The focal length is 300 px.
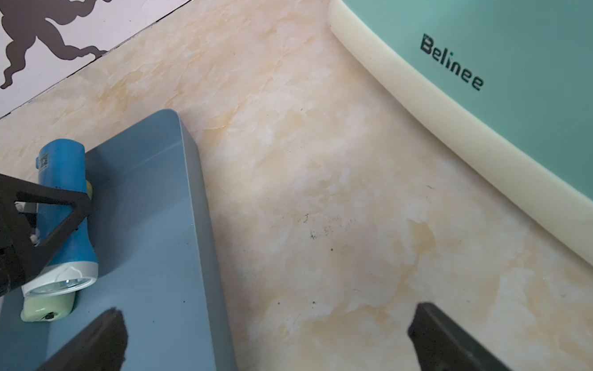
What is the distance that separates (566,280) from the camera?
180mm

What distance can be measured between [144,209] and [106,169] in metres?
0.07

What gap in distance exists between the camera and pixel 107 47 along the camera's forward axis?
1.591 ft

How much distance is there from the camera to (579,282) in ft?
0.58

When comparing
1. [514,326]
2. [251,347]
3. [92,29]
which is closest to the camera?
[514,326]

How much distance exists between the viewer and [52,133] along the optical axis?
41.9 centimetres

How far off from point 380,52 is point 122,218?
0.28 m

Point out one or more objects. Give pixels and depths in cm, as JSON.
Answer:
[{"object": "desk", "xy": [314, 174], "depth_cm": 25.1}, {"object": "mint-green toaster", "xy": [545, 36], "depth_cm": 12.5}]

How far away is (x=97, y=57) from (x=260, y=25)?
0.34 m

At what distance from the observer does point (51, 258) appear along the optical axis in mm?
201

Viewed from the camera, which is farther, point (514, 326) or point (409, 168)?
point (409, 168)

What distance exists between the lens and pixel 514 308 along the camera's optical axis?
18.2 centimetres

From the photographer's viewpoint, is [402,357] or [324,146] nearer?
[402,357]

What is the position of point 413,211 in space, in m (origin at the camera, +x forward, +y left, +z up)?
(0.218, -0.079, -0.015)

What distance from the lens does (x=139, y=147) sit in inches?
11.79

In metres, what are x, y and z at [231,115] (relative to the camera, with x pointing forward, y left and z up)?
(0.309, 0.071, 0.070)

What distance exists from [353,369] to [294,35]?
11.80 inches

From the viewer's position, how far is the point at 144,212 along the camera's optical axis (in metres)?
0.28
